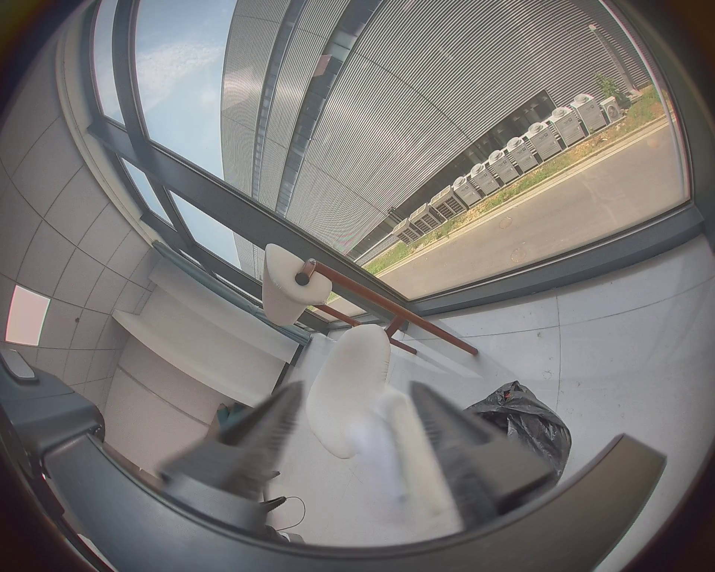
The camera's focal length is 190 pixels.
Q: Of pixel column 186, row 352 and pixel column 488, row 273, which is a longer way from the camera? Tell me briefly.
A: Looks like pixel column 186, row 352.
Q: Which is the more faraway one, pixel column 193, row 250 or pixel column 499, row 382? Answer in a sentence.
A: Pixel column 193, row 250 is more distant.
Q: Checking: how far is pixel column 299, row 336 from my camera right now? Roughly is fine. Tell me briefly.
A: About 10 ft from the camera.
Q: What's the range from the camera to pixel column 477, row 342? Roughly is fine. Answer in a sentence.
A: It's 2 ft away.
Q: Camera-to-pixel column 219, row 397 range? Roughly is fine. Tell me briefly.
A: About 8 ft.
